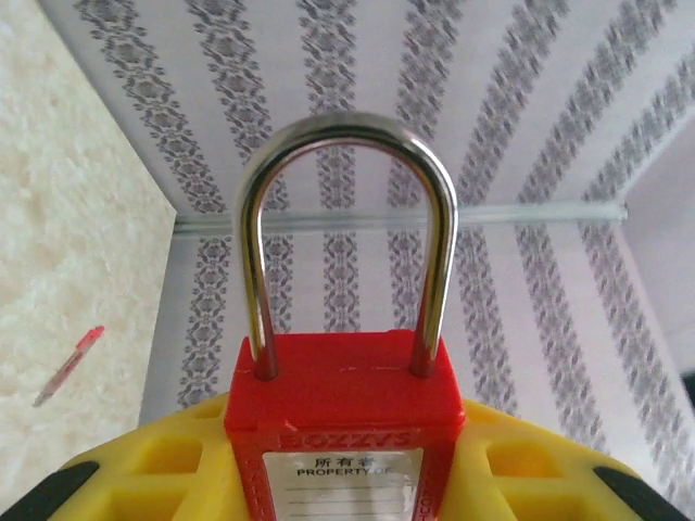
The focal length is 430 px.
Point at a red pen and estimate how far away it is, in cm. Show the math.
Pixel: (92, 335)
Endpoints: (35, 406), (100, 325)
Size in pixels = √((100 - 35)² + (406 - 325)²) = 104 px
Actual size ≈ 13.6 cm
Distance from the camera = focal length × actual size / size in pixels = 430 × 13.6 / 104 = 56.2 cm
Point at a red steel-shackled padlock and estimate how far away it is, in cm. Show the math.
Pixel: (343, 434)
Endpoints: (250, 317), (441, 316)
Size in pixels = √((441 - 250)² + (317 - 316)²) = 191 px
Actual size ≈ 3.0 cm
Distance from the camera = focal length × actual size / size in pixels = 430 × 3.0 / 191 = 6.8 cm
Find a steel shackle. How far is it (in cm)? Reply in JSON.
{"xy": [380, 132], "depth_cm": 5.3}
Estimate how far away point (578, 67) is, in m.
0.61
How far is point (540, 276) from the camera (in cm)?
84.9
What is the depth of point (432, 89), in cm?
63.5
